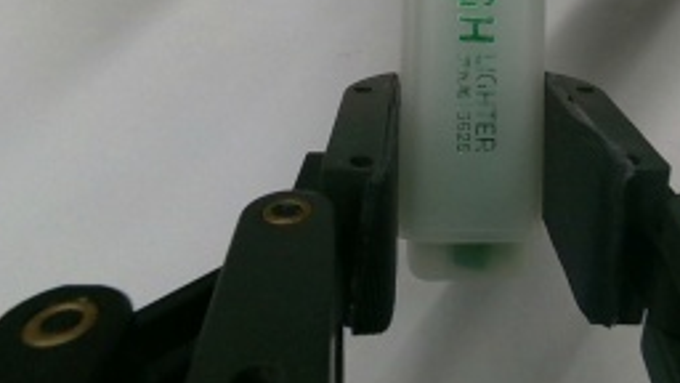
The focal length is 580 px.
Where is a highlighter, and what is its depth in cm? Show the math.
Pixel: (471, 67)
Edge pixels: (405, 36), (543, 39)
Apparent size = √((543 − 405)² + (39 − 36)²) = 138 px
Real size ≈ 2.2 cm
Depth = focal length × real size ÷ apparent size = 580 × 2.2 ÷ 138 = 9.2 cm
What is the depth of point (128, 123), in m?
0.17
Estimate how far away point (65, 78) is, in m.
0.17
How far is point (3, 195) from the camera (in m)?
0.16
